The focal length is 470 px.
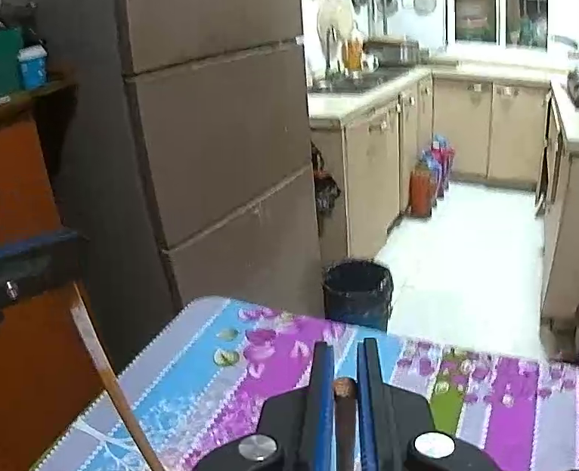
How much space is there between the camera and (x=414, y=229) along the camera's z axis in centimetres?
255.4

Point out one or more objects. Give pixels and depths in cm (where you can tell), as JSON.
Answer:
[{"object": "tall fridge", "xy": [208, 48], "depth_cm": 89.7}, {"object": "black bin", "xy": [357, 290]}, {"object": "table", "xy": [533, 412], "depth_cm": 49.8}]

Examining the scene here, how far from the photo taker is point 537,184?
2773 millimetres

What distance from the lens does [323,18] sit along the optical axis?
2500 mm

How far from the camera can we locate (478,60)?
9.777ft

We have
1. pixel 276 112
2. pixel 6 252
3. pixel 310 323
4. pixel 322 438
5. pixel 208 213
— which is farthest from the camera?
pixel 276 112

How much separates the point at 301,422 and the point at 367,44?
9.838 ft

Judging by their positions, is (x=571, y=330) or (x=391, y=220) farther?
(x=391, y=220)

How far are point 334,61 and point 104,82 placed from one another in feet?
6.905

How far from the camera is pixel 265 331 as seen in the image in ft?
2.343

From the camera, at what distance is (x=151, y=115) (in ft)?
2.701

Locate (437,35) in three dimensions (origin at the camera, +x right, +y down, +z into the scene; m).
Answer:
(1.043, -1.470, 3.045)

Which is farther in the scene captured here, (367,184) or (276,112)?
(367,184)

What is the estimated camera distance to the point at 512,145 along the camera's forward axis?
274.8 cm

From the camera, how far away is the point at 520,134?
267.6 cm

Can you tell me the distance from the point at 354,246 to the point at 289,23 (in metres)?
1.106

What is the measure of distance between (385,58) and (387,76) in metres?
0.338

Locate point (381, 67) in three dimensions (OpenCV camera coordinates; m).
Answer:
(0.569, -1.082, 2.805)
